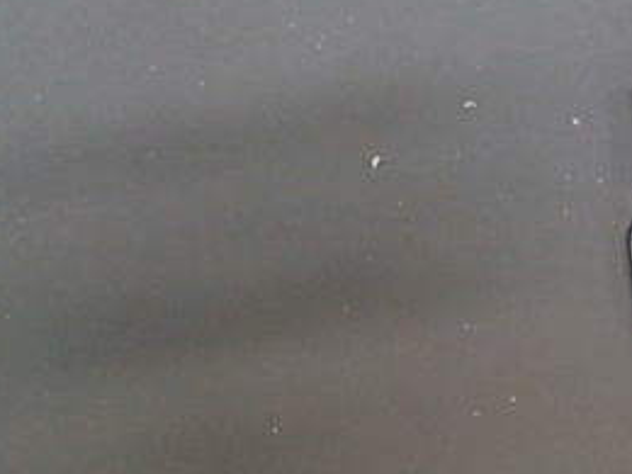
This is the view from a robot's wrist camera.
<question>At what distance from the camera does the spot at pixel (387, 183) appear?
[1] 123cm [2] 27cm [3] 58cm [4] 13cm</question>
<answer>3</answer>
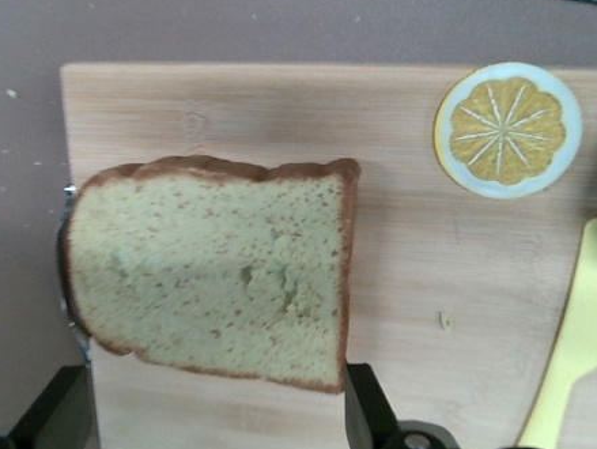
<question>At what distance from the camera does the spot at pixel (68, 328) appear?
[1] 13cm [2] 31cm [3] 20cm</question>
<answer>2</answer>
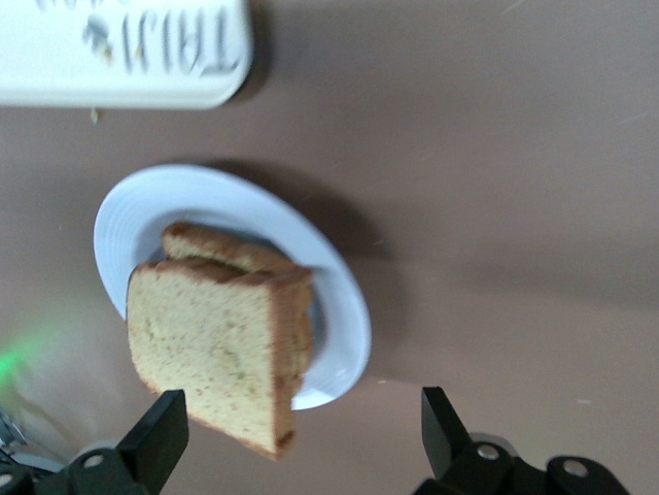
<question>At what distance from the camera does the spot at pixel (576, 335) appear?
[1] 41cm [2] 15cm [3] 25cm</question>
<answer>3</answer>
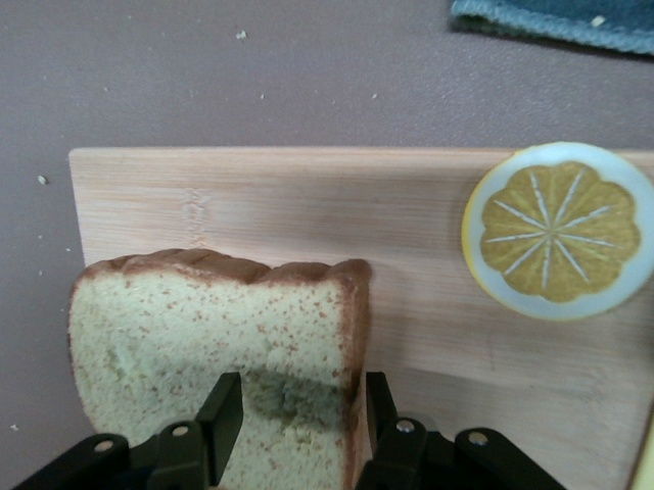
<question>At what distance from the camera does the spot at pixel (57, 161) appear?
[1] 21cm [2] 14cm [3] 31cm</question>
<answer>1</answer>
